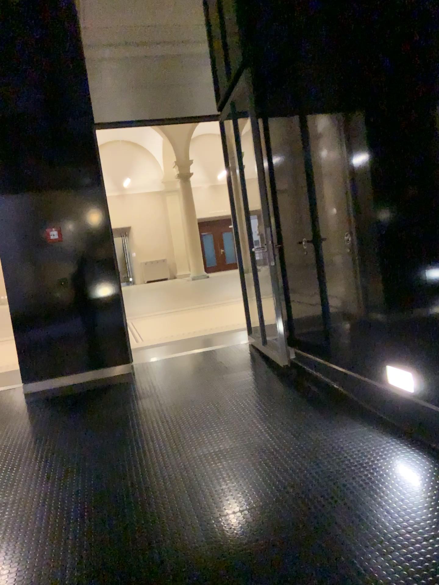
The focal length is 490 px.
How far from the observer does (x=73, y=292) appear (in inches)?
189

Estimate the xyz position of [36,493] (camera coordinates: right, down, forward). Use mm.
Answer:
(-1031, 1176, 2758)

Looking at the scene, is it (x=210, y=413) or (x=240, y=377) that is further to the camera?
(x=240, y=377)

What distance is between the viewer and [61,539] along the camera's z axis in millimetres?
2289

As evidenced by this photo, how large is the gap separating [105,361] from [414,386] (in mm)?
3000

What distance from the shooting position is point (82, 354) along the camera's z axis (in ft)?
16.0

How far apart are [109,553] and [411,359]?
6.30ft

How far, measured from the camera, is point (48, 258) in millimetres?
4637

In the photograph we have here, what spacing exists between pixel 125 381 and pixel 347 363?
198 centimetres

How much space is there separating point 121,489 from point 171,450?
46 cm

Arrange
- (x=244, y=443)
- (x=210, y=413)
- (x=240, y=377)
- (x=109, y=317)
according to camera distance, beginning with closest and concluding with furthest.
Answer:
(x=244, y=443) < (x=210, y=413) < (x=240, y=377) < (x=109, y=317)

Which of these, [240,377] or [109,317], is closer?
[240,377]

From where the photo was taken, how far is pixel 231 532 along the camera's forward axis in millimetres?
2174

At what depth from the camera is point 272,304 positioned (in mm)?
4594

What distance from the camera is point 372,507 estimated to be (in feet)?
7.36

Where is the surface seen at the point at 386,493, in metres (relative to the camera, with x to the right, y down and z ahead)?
(0.81, 1.00, 2.34)

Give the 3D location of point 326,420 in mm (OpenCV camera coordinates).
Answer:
(726, 899, 3256)

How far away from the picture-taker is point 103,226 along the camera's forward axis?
188 inches

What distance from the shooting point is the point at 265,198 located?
13.4 ft

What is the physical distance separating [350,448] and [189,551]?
118cm

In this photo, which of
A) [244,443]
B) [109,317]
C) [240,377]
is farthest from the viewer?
[109,317]

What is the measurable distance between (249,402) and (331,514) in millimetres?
1504
